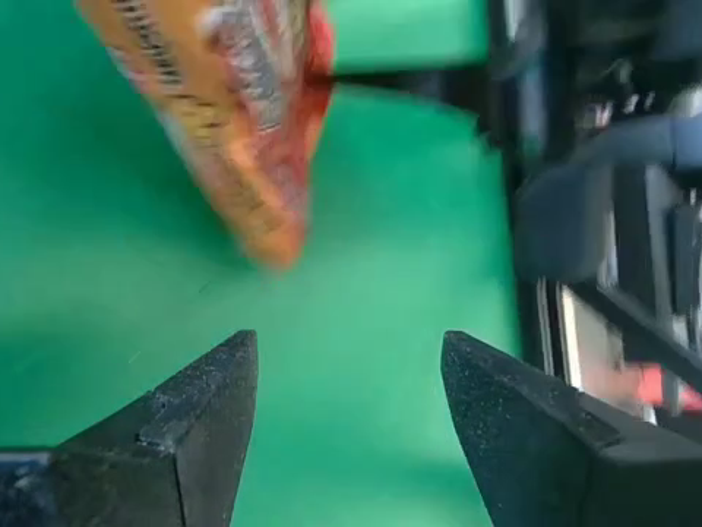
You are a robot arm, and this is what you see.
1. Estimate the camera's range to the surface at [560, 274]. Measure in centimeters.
~18.3cm
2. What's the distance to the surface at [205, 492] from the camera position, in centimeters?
~6.9cm
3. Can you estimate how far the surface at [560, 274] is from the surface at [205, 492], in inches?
~6.1in
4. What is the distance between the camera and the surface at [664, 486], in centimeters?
~5.1cm
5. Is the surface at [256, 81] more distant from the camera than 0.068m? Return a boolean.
true
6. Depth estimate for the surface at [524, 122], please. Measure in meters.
~0.168m
